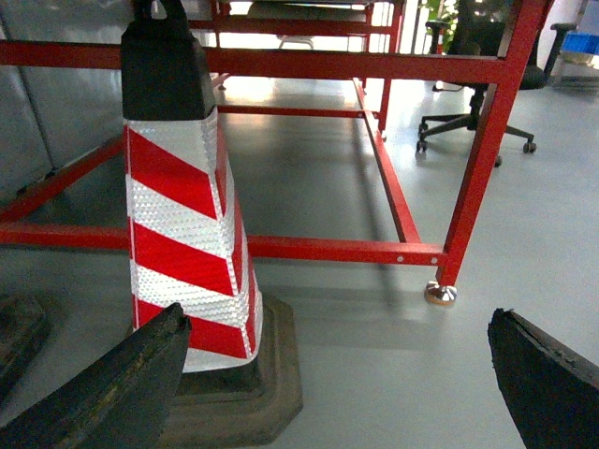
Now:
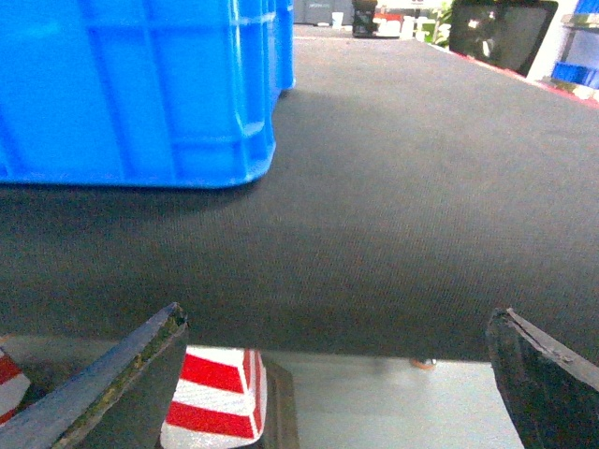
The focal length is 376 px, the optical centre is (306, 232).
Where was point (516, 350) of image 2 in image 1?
on the gripper
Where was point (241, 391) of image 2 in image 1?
[231, 287]
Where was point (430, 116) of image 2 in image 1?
out of view
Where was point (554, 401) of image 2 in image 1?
on the gripper
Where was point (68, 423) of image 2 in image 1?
on the gripper
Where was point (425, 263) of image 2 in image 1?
out of view
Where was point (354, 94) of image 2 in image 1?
out of view
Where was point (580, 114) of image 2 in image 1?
out of view
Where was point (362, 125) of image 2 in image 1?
out of view
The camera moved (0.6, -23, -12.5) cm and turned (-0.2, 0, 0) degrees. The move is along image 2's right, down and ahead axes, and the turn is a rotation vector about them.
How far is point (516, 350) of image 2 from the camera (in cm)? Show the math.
In image 1: it moves with the camera, so can't triangulate
Depth by eye ≈ 8.7 cm
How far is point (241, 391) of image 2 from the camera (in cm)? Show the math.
In image 1: (231, 287)
Lens distortion: small
Corrected for the turn = (231, 287) rotated by (0.2, 0, 0) degrees = (231, 286)
Shift in y = 286 - 391 = -105 px
Pixels from centre = 286 - 232 = 54 px
Depth = (focal length × move down - pixels from centre × move ahead) / shift = (376 × (-23) - 54 × (-12.5)) / (-105) = (-8648 - (-675)) / (-105) = -7973 / (-105) = 75.9 cm
